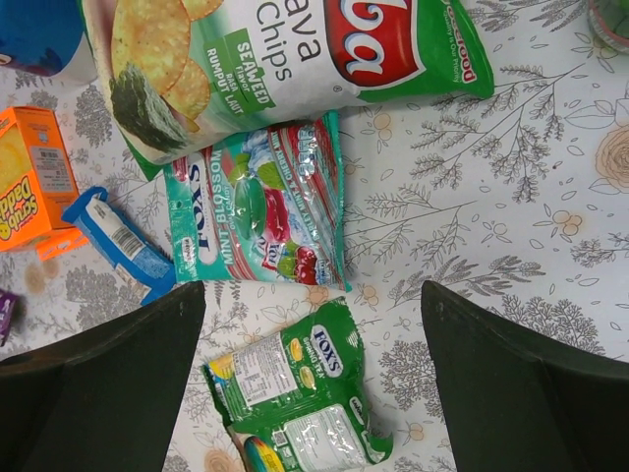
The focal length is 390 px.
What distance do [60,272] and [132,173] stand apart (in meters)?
0.174

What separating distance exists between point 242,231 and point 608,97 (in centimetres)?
26.3

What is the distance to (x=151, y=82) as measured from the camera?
0.244 m

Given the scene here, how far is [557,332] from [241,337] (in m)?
0.257

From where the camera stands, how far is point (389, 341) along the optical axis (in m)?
0.305

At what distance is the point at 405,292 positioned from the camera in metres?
0.294

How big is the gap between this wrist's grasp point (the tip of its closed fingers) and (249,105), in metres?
0.150

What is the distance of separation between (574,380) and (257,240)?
0.879ft

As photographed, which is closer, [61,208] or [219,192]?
[219,192]

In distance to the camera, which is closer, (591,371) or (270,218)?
(591,371)

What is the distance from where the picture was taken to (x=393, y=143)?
283mm

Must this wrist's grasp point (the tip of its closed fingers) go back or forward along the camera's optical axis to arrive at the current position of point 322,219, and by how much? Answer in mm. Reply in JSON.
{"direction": "forward", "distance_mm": 139}

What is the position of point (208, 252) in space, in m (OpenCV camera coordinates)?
(-0.093, 0.010, 0.340)

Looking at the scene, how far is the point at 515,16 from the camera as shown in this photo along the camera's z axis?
241 millimetres

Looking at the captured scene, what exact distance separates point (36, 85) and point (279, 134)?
333 mm

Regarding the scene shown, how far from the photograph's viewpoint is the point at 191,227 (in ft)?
1.160

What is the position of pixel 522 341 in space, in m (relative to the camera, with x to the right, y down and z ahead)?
(0.047, 0.023, 0.087)

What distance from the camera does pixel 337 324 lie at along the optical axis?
1.031ft

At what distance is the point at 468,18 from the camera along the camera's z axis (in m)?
0.238

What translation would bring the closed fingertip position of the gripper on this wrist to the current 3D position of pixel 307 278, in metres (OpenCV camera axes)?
(-0.005, 0.011, 0.154)

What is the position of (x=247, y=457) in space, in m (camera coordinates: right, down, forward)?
(-0.062, 0.198, 0.349)

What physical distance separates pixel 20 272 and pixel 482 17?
1.892 feet

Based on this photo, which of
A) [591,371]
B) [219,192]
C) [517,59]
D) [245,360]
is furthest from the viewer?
[245,360]

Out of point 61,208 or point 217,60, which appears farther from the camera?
point 61,208

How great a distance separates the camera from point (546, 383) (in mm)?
68

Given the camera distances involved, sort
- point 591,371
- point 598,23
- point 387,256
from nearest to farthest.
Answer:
point 591,371, point 598,23, point 387,256

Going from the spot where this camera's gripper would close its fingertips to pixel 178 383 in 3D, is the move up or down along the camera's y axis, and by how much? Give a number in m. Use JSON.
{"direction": "down", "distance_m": 0.026}
